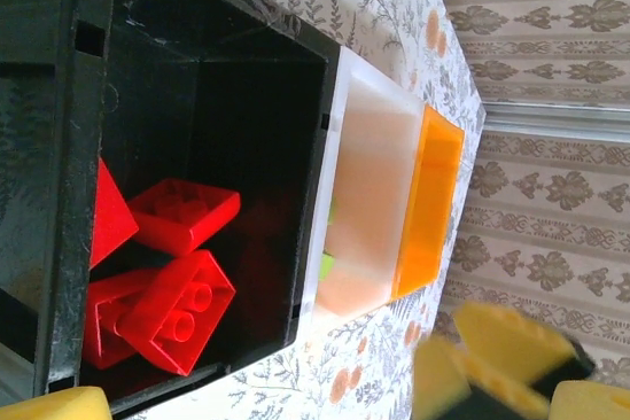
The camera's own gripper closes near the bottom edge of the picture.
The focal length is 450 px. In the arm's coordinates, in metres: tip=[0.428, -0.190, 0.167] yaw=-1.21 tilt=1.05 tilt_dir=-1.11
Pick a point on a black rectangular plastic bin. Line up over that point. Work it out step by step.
Black rectangular plastic bin: at (165, 70)
Going straight down, the gripper lands at: (25, 283)
Gap right in the image: about 0.093 m
Gap up in the image: about 0.068 m
Image right, in the arm's axes = (cos(yaw), sin(yaw)) = (cos(-1.21), sin(-1.21)) = (0.353, -0.936)
Image up, in the arm's axes = (-sin(yaw), cos(yaw)) = (0.936, 0.353)
Move = gap right * image right + gap up * image up = 0.093 * (0.353, -0.936) + 0.068 * (0.936, 0.353) = (0.096, -0.063) m
New position = tip + move = (0.428, -0.190) + (0.096, -0.063) = (0.524, -0.253) m
Distance to move = sqrt(0.096^2 + (-0.063)^2) = 0.115 m
Lined up already (within 0.02 m)? 0.115 >= 0.02, so no
